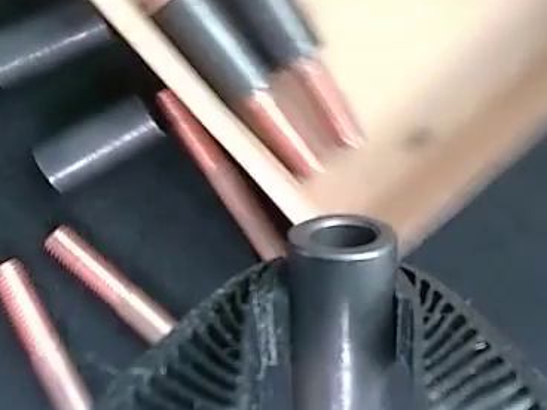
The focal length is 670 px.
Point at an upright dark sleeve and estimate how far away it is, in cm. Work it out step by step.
Position in the image: (344, 349)
Opposite edges: (292, 330), (396, 326)
Apparent size = sqrt((396 - 292)^2 + (330 - 326)^2) = 104 px
True size: about 1.9 cm
Depth = focal length * true size / apparent size = 670 * 1.9 / 104 = 12.2 cm
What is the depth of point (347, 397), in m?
0.12
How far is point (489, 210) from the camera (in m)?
0.27
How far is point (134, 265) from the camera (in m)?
0.24
